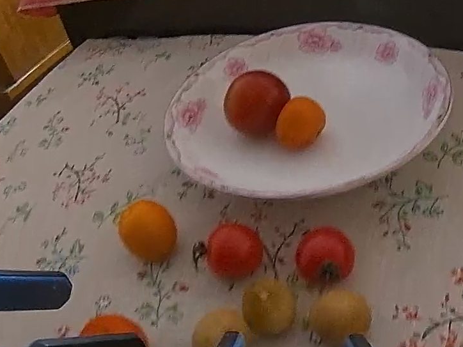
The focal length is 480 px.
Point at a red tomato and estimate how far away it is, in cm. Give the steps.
Pixel: (325, 255)
Edge pixels: (295, 254), (354, 254)
Apparent size = 354 − 295 = 59 px
True size ≈ 2.8 cm
Distance = focal length × true size / apparent size = 480 × 2.8 / 59 = 22.8 cm
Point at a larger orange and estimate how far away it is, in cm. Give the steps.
Pixel: (147, 227)
Edge pixels: (125, 207), (171, 253)
Apparent size = √((171 − 125)² + (253 − 207)²) = 65 px
True size ≈ 3.6 cm
Distance = focal length × true size / apparent size = 480 × 3.6 / 65 = 26.6 cm
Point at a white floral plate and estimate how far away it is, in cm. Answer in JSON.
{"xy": [382, 89], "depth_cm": 31.2}
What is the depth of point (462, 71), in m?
0.33
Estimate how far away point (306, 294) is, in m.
0.23
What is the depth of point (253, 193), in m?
0.24
